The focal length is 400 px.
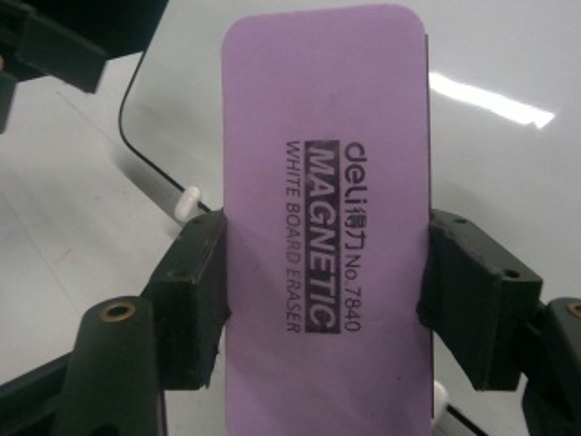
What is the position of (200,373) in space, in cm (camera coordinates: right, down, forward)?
(-1.7, 2.9, 7.2)

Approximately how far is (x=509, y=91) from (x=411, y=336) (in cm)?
12.0

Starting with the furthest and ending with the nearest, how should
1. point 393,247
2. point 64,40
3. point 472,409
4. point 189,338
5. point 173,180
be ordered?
point 173,180 → point 64,40 → point 472,409 → point 393,247 → point 189,338

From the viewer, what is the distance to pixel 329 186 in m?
0.097

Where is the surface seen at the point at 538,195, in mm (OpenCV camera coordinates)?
(94, -9, 149)

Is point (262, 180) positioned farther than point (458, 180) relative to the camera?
No

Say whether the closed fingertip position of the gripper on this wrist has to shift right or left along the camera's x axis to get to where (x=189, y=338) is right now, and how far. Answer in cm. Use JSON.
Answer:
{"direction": "left", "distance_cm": 2.6}

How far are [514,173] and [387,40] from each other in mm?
94

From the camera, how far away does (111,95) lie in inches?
16.46

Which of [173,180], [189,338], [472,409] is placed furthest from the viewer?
[173,180]

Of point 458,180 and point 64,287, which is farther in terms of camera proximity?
point 64,287

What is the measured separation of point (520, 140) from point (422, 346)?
0.105m

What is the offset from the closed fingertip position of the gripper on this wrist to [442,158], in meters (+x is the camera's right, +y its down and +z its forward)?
(0.057, -0.032, 0.059)

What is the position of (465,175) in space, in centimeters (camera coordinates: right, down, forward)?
(7.3, -1.8, 16.5)

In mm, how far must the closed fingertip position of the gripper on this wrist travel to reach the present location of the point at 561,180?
101

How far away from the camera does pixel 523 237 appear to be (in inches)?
5.89

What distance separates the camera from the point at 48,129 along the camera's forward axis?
361 millimetres

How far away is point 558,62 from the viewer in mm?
153

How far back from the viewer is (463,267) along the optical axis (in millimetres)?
81

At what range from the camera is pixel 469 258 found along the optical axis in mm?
79

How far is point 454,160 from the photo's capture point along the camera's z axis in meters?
0.168

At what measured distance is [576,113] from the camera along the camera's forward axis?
147 mm

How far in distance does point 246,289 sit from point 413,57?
0.069 meters

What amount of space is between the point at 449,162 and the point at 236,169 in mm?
106

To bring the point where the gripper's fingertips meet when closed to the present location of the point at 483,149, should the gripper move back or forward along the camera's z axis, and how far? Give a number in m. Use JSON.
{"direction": "forward", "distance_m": 0.050}

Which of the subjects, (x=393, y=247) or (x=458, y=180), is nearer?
(x=393, y=247)

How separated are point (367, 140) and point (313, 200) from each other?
20 millimetres
